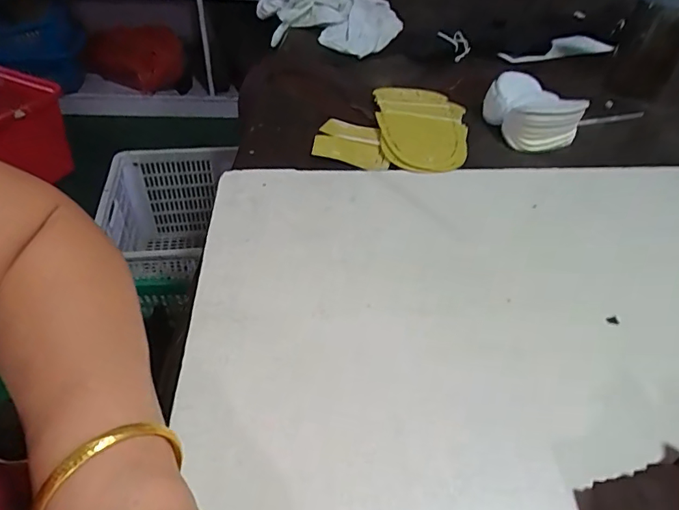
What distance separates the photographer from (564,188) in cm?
48.2

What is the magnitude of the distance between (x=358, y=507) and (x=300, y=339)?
4.31 inches

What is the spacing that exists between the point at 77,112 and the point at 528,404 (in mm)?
2326

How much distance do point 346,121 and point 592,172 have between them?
0.273 meters

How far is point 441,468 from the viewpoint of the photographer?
10.51 inches

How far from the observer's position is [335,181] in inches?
18.16

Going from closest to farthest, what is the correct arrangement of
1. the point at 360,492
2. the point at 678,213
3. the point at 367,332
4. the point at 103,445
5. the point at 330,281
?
the point at 103,445 → the point at 360,492 → the point at 367,332 → the point at 330,281 → the point at 678,213

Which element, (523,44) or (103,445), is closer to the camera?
(103,445)

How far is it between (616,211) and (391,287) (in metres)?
0.266

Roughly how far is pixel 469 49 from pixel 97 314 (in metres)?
0.697

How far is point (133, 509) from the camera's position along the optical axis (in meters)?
0.181

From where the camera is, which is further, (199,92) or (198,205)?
(199,92)

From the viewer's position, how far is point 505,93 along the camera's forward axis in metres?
0.568

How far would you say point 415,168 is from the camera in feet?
1.592

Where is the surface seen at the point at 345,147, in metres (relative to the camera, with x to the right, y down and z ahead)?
(0.007, -0.115, 0.509)

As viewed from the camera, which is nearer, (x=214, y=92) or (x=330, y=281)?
(x=330, y=281)

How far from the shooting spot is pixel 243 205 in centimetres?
43.2

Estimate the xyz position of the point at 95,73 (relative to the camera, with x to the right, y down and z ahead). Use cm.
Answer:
(-107.8, -80.2, 207.9)

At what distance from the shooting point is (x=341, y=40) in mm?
756

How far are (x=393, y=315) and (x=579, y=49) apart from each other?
730 millimetres

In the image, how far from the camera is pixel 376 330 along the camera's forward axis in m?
0.330

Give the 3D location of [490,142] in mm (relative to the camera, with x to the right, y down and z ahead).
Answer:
(175, -131, 549)

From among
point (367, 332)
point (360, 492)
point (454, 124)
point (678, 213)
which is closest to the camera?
point (360, 492)
